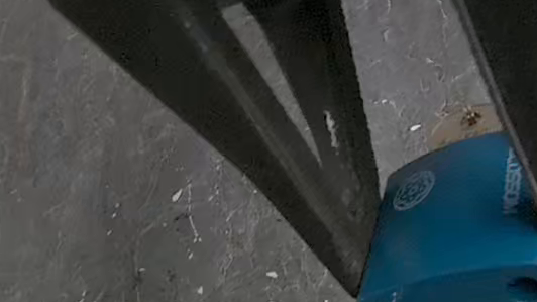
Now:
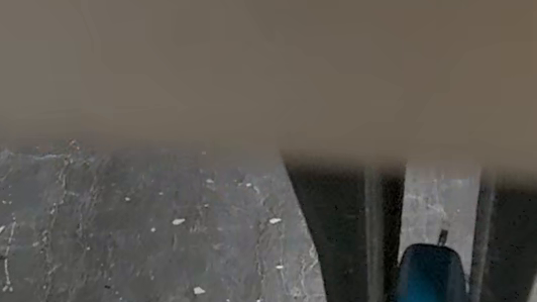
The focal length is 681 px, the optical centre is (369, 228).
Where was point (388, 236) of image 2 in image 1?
moved
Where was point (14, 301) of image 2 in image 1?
[205, 249]
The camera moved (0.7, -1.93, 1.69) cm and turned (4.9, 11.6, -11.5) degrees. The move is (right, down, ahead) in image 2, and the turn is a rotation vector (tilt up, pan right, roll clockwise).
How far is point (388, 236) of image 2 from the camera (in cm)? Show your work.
Match in image 1: it moved, so can't triangulate
Depth by eye ≈ 10.8 cm
